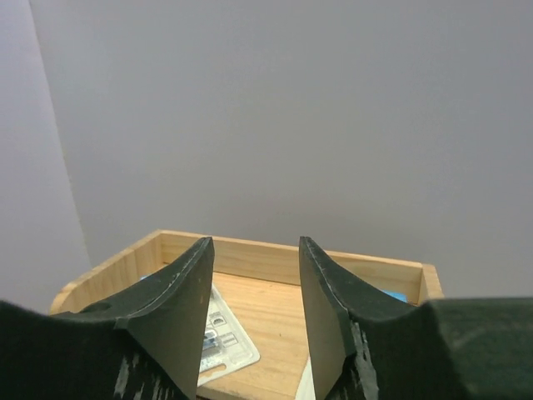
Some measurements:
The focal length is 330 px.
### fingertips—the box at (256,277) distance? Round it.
The fingertips are 33 centimeters from the box at (256,277).

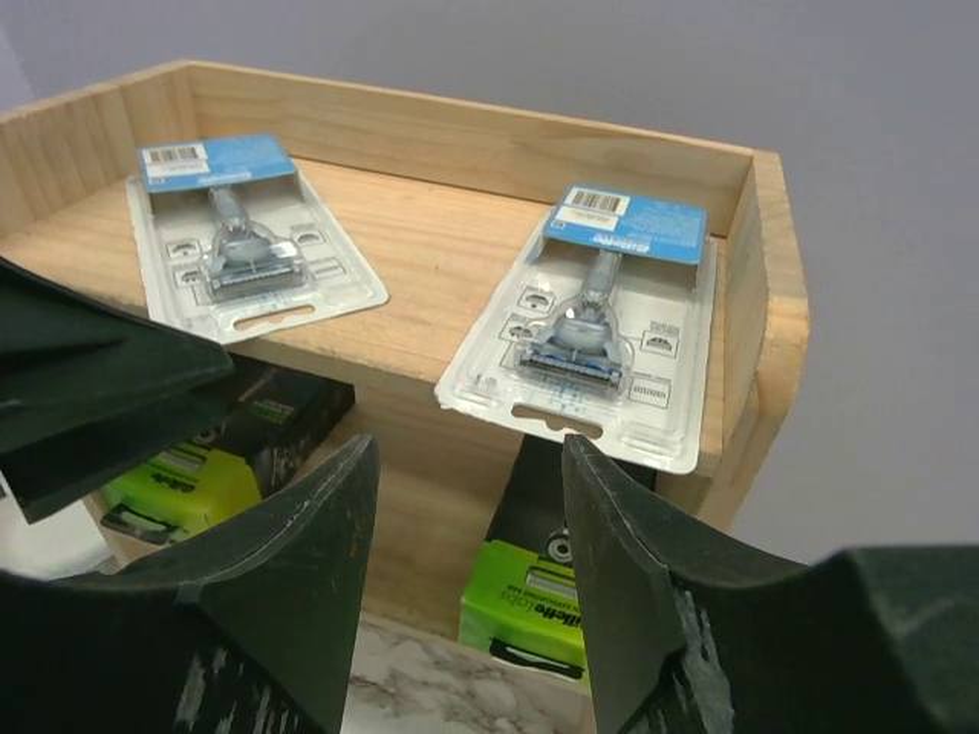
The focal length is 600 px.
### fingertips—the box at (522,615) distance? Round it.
The fingertips are 23 centimeters from the box at (522,615).

